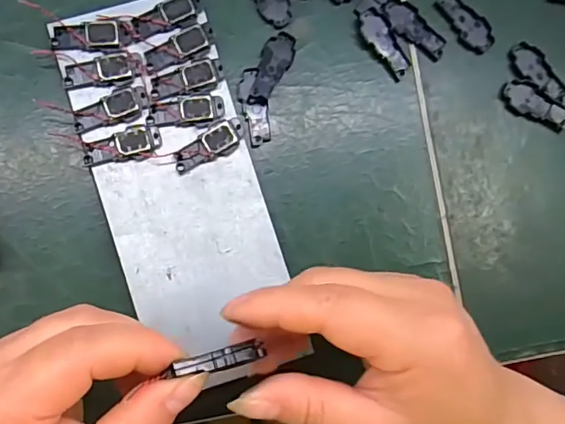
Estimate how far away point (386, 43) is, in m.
0.27
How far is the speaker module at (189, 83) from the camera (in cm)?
25.6
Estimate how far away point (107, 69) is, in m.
0.25
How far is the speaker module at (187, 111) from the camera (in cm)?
25.6
